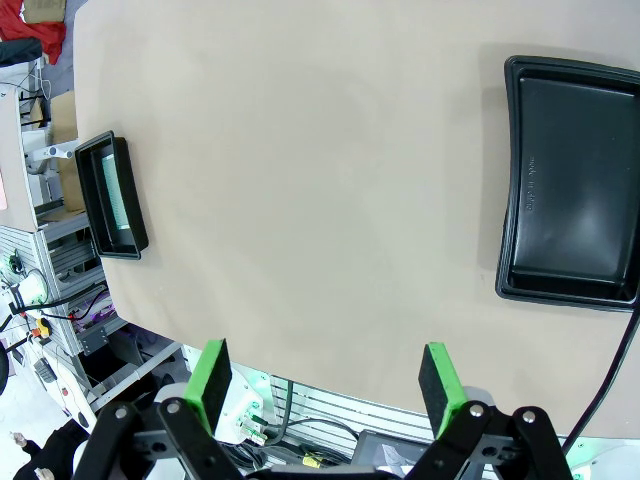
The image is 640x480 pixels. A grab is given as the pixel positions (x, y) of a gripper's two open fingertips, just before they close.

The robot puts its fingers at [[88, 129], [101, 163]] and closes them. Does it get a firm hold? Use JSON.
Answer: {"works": true}

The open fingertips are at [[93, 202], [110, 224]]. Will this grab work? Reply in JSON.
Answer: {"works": false, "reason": "slips"}

